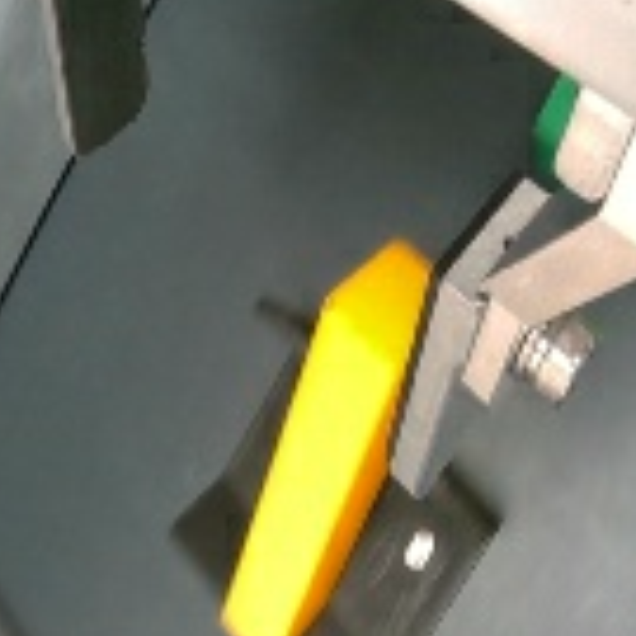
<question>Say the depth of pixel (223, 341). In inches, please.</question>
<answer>15.9</answer>
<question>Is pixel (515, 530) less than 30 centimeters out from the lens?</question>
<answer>no</answer>
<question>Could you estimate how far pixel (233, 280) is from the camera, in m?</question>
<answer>0.406</answer>
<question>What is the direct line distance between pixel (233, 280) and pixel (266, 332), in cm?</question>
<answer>3.0</answer>
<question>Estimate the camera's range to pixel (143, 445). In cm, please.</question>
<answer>41.2</answer>
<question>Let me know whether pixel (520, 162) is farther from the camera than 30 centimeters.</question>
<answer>yes</answer>
